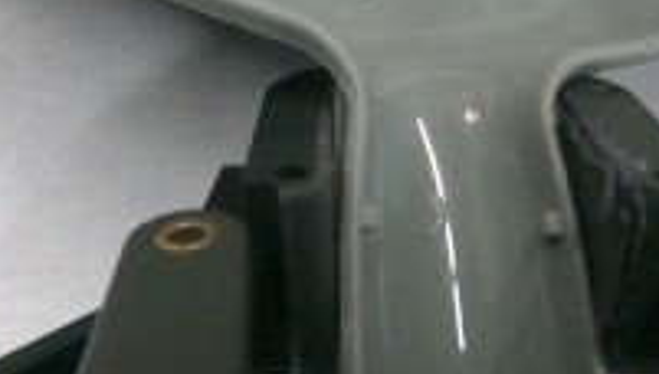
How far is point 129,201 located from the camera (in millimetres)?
119

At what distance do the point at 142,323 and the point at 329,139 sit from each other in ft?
0.127

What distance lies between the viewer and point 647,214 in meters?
0.078

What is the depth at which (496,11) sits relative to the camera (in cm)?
13.7

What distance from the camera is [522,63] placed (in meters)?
0.110

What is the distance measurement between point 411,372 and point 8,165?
73 millimetres

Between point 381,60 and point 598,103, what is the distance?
33mm

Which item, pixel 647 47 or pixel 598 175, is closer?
pixel 598 175

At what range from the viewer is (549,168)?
0.095m

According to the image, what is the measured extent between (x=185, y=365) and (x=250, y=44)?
2.99 inches

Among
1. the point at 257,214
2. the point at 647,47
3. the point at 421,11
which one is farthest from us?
the point at 421,11

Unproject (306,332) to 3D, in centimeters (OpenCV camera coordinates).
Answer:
(-0.3, 1.7, 8.6)

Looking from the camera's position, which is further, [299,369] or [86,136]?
[86,136]

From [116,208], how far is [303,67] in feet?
0.130

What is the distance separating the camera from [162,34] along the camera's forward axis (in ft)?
0.423

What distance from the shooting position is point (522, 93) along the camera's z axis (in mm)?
104

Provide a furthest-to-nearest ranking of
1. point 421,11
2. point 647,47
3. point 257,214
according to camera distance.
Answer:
point 421,11
point 647,47
point 257,214

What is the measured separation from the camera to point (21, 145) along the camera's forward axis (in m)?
0.118

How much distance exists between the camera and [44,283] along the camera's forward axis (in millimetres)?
113

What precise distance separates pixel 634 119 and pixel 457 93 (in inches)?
1.00

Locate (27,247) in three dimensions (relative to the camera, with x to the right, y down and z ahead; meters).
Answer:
(-0.046, 0.009, 0.114)

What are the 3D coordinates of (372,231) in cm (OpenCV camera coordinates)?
(0.6, 0.6, 9.2)

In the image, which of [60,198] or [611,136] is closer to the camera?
[611,136]
